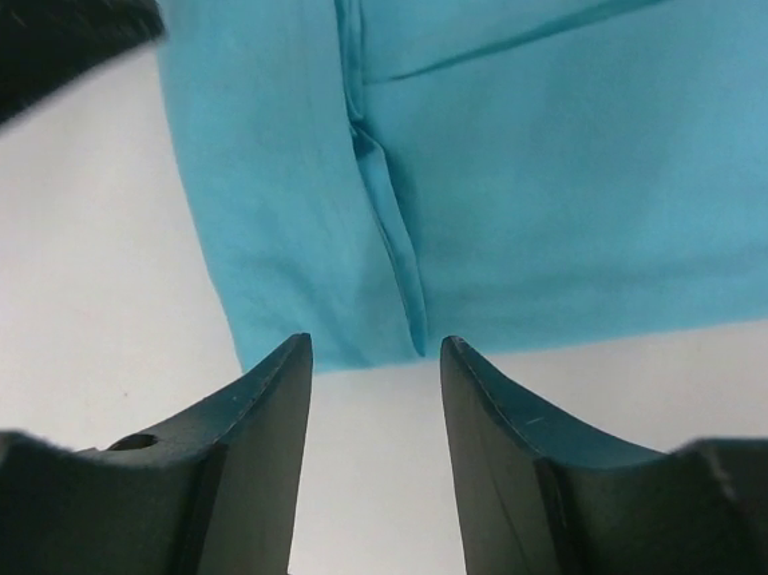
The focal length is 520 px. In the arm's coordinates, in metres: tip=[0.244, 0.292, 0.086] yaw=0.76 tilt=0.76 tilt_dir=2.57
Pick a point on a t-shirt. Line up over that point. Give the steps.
T-shirt: pixel (547, 190)
Going straight down, the gripper lands at: (410, 292)
Gap right in the image: about 0.053 m
Gap up in the image: about 0.042 m
Image right, in the arm's axes = (cos(yaw), sin(yaw)) = (cos(0.76), sin(0.76)) = (0.725, 0.689)
Image up, in the arm's axes = (-sin(yaw), cos(yaw)) = (-0.689, 0.725)
Move = gap right * image right + gap up * image up = 0.053 * (0.725, 0.689) + 0.042 * (-0.689, 0.725) = (0.009, 0.067) m
New position = tip + move = (0.244, 0.292) + (0.009, 0.067) = (0.253, 0.359) m
Distance to move = sqrt(0.009^2 + 0.067^2) = 0.068 m
Lined up before moving (within 0.02 m)? 0.068 >= 0.02, so no
